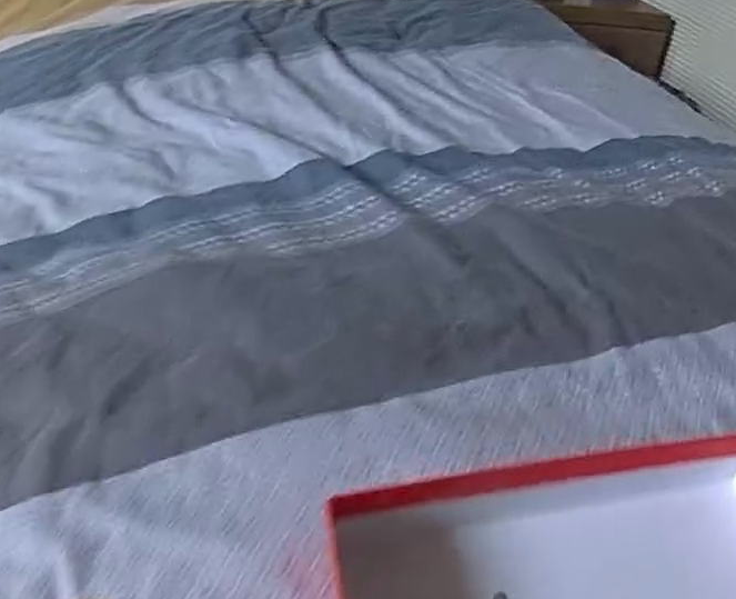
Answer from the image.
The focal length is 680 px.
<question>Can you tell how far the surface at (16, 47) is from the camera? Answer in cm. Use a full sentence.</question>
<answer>The surface at (16, 47) is at a depth of 95.0 cm.</answer>
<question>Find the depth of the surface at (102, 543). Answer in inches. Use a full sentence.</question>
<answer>From the viewpoint of this photo, the surface at (102, 543) is 11.1 in away.</answer>
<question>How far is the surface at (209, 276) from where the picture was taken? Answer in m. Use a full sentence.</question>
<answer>The surface at (209, 276) appears at a camera distance of 0.428 m.</answer>
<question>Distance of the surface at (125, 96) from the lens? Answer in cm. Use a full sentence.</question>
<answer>Looking through the camera, the surface at (125, 96) is about 70.7 cm away.</answer>
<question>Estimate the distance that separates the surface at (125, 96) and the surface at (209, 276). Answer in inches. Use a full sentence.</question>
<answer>The estimated distance from the surface at (209, 276) to the surface at (125, 96) is 15.5 in.</answer>
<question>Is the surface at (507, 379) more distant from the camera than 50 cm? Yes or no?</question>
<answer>no</answer>
